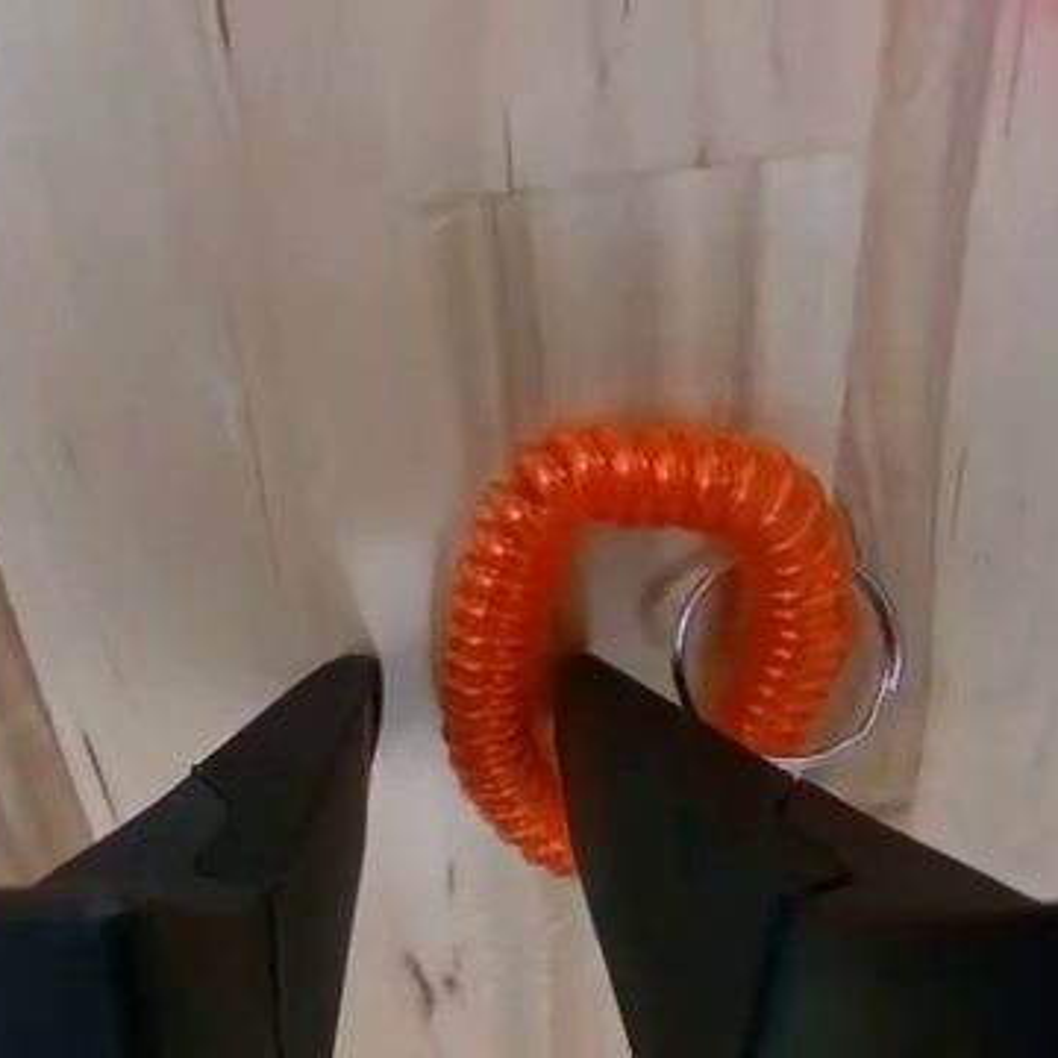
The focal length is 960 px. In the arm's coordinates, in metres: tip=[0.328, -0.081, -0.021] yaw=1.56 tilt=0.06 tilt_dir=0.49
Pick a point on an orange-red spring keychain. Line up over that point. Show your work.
Orange-red spring keychain: at (504, 612)
Spot straight below the gripper: (476, 704)
Gap right in the image ≈ -0.001 m
Gap up in the image ≈ 0.025 m
Image right, in the arm's axes = (cos(yaw), sin(yaw)) = (cos(1.56), sin(1.56)) = (0.011, 1.000)
Image up, in the arm's axes = (-sin(yaw), cos(yaw)) = (-1.000, 0.011)
Move = gap right × image right + gap up × image up = -0.001 × (0.011, 1.000) + 0.025 × (-1.000, 0.011) = (-0.025, -0.001) m
Goal = tip + move = (0.328, -0.081) + (-0.025, -0.001) = (0.303, -0.082) m
Length of the move = √((-0.025)² + (-0.001)²) = 0.025 m
Lined up already (within 0.02 m)? 0.025 ≥ 0.02, so no
